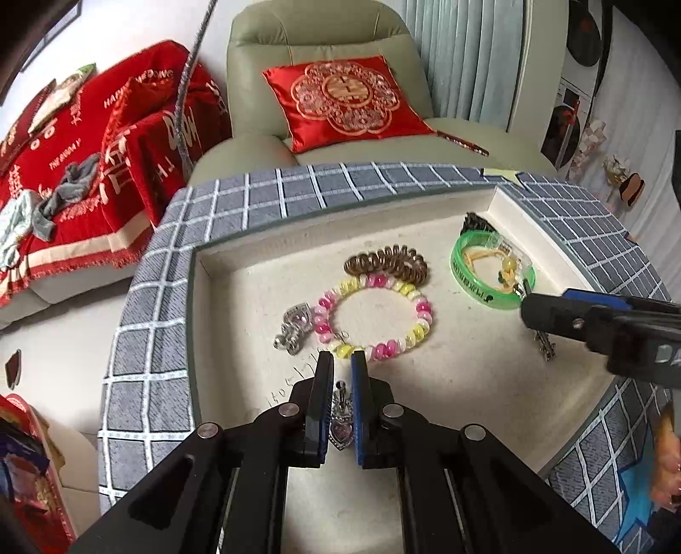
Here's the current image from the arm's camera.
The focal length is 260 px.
**Question:** For point (x=330, y=284) and point (x=296, y=375), whose distance to the camera is larger?
[A] point (x=296, y=375)
[B] point (x=330, y=284)
**Answer:** [B]

**Question:** So is point (x=197, y=198) further from the camera than 50 centimetres, would you say?
[A] Yes
[B] No
**Answer:** [B]

**Question:** How far into the scene is point (x=433, y=151), counting from the camera?
[A] 27.5 centimetres
[B] 13.7 centimetres
[C] 54.9 centimetres
[D] 6.9 centimetres
**Answer:** [C]

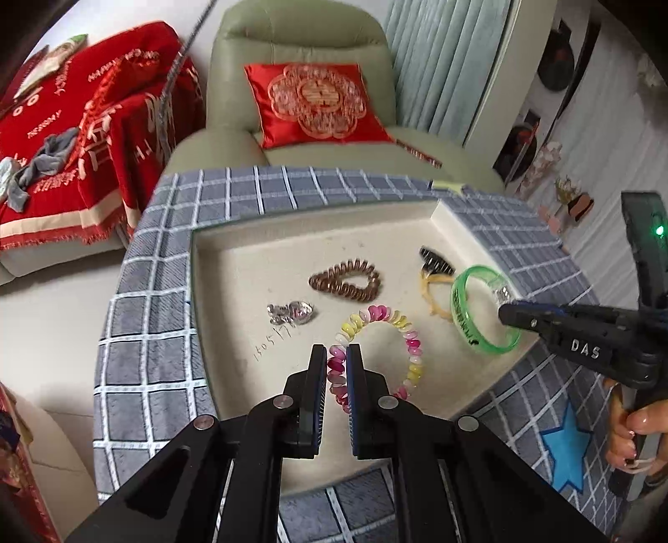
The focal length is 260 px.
**Question:** For point (x=311, y=216) and point (x=168, y=372), whose distance to the camera is larger?
[A] point (x=168, y=372)
[B] point (x=311, y=216)
**Answer:** [B]

**Question:** So is point (x=414, y=401) further from the camera than 7 centimetres, would you say?
[A] No
[B] Yes
**Answer:** [B]

**Question:** How far into the scene is point (x=139, y=398), counting from the camera?
[A] 26.5 centimetres
[B] 13.3 centimetres
[C] 6.7 centimetres
**Answer:** [B]

